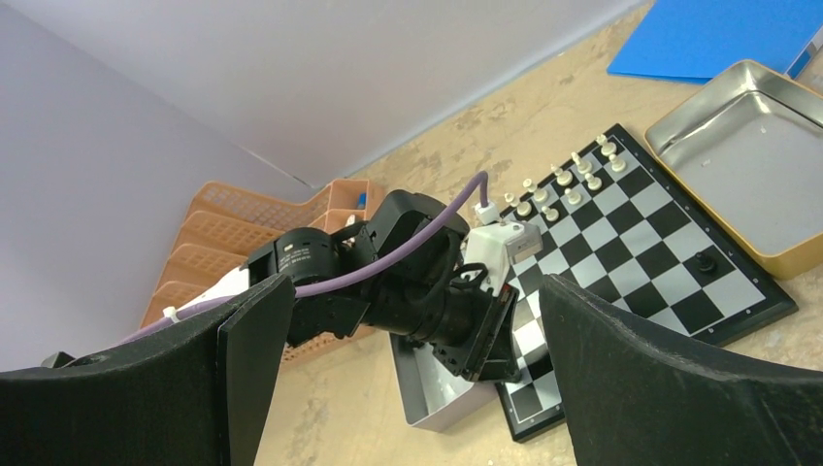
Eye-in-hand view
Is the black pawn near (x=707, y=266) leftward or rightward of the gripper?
right
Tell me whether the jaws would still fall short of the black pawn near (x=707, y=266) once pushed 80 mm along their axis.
yes
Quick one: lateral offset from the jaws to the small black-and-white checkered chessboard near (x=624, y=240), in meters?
0.221 right
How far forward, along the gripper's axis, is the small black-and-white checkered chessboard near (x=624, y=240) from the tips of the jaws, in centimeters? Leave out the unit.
19.9
